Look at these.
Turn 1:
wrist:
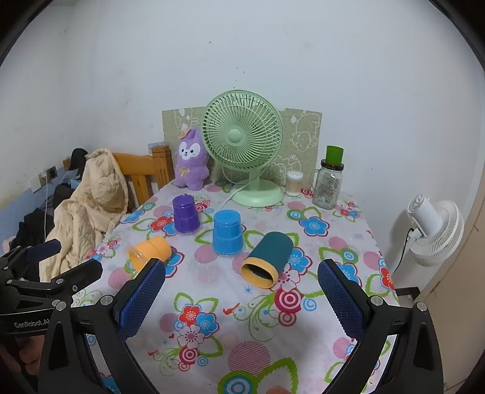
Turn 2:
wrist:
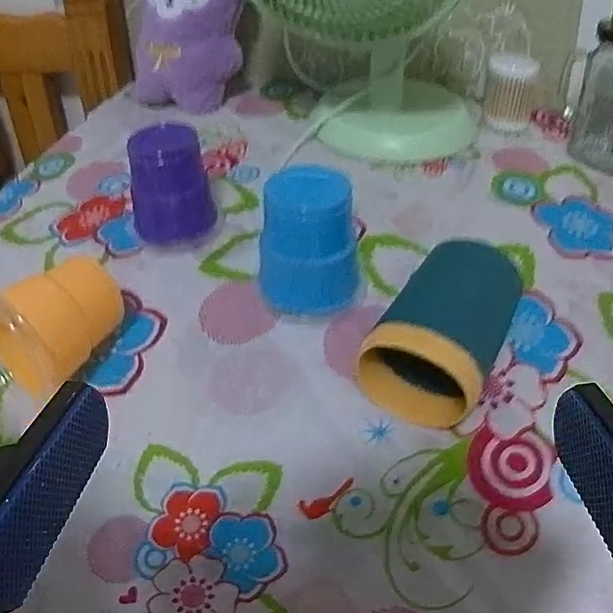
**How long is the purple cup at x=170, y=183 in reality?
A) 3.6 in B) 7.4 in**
A

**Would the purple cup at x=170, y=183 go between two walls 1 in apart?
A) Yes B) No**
B

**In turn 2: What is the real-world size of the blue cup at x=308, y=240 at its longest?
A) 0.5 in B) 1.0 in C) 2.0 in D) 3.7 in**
D

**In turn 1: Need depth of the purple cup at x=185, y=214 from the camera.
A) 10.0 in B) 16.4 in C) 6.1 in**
B

